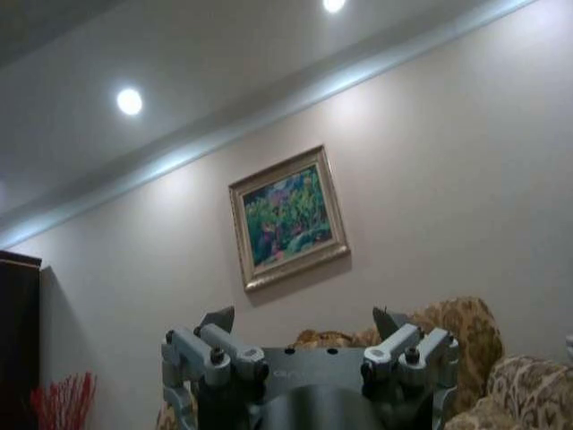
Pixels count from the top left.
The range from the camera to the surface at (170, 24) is 175.9 cm.
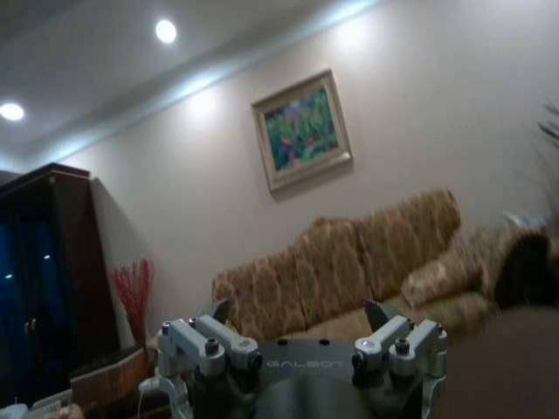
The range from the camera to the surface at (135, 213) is 290.0 cm.
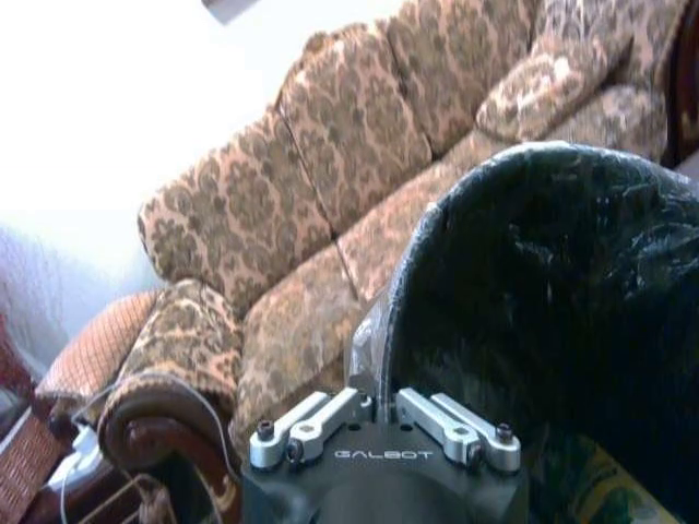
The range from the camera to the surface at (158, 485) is 119.4 cm.
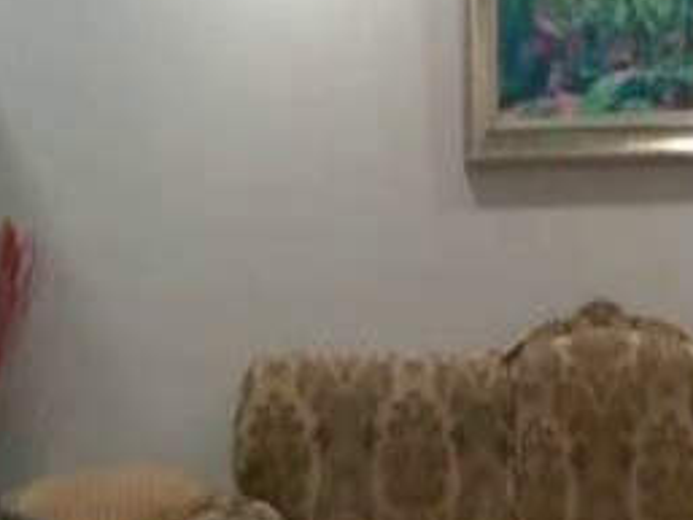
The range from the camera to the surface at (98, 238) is 273.9 cm.
